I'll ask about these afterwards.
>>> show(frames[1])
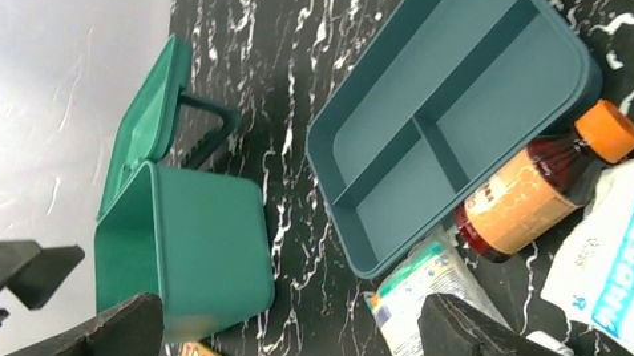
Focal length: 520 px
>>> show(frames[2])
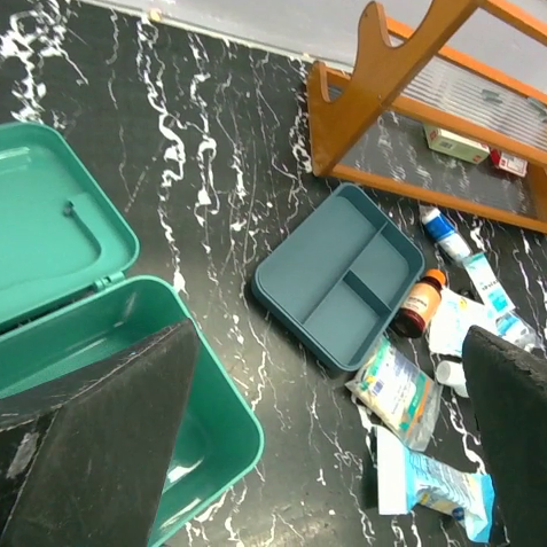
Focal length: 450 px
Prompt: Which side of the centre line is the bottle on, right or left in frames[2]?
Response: right

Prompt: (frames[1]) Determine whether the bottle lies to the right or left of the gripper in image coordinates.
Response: right

